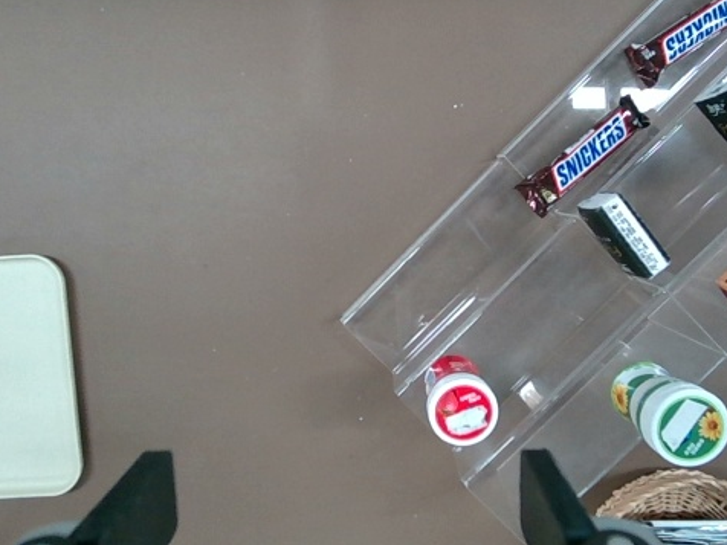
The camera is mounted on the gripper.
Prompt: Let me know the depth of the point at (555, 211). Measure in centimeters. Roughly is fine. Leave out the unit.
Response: 57

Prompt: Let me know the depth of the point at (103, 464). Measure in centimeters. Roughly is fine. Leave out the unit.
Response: 66

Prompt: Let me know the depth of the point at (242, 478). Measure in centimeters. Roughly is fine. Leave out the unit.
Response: 66

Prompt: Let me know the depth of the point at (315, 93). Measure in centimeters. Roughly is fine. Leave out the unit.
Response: 61

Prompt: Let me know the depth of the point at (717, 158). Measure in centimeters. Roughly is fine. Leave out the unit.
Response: 59

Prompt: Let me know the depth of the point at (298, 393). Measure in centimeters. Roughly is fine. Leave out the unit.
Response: 64

